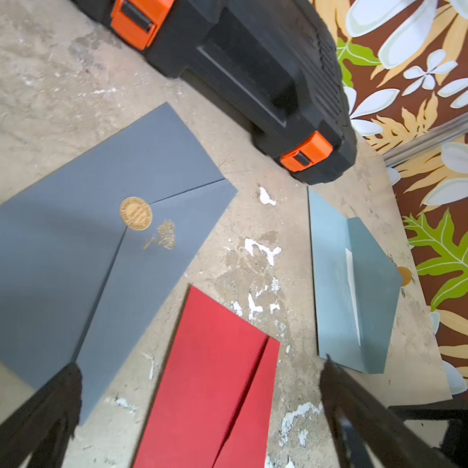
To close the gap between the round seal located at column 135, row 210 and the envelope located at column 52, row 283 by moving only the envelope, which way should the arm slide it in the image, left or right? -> right
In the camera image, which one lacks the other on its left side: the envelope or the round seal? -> the envelope
